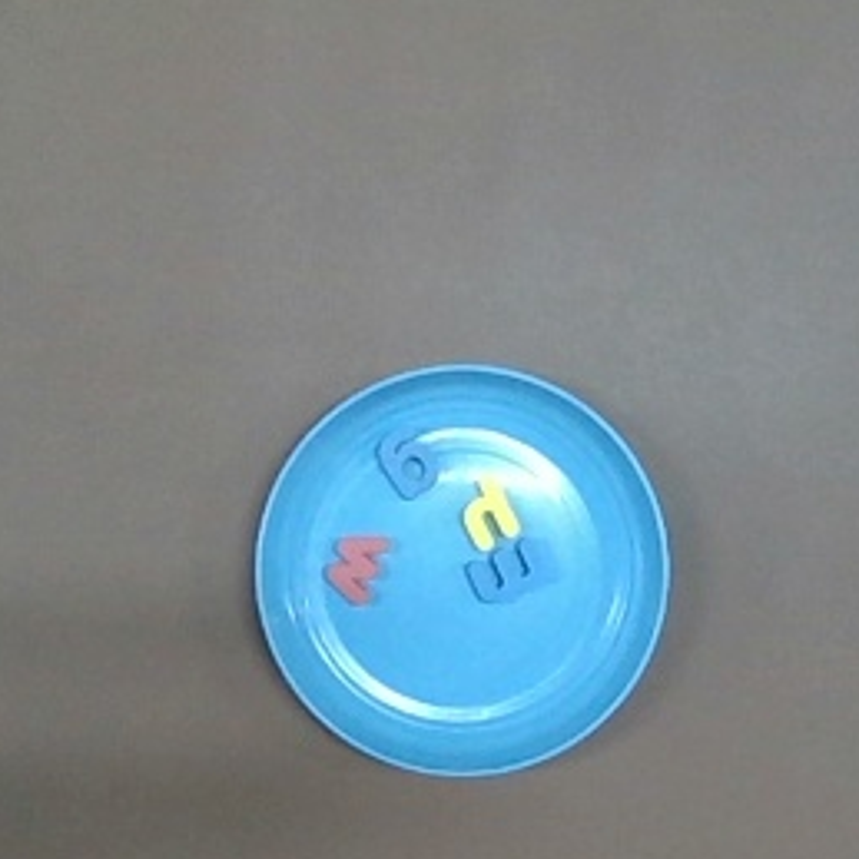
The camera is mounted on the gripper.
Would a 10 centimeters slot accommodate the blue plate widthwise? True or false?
False.
